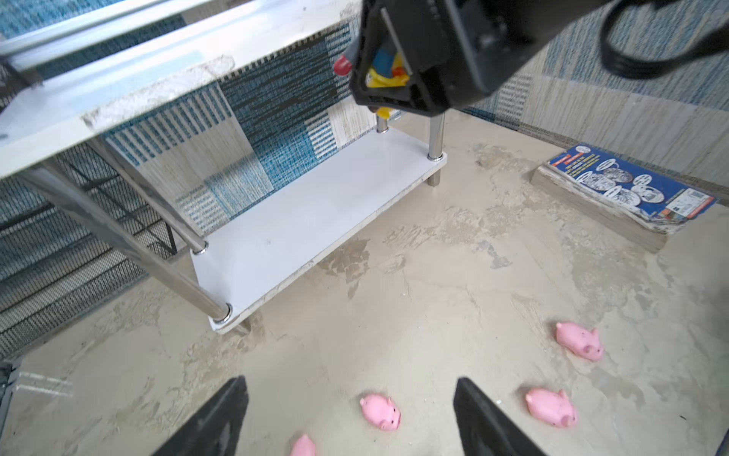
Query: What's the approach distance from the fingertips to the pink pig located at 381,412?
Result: 0.113 metres.
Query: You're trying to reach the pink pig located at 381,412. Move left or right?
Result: Right.
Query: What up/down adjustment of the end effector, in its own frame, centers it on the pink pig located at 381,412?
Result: 0.240 metres down.
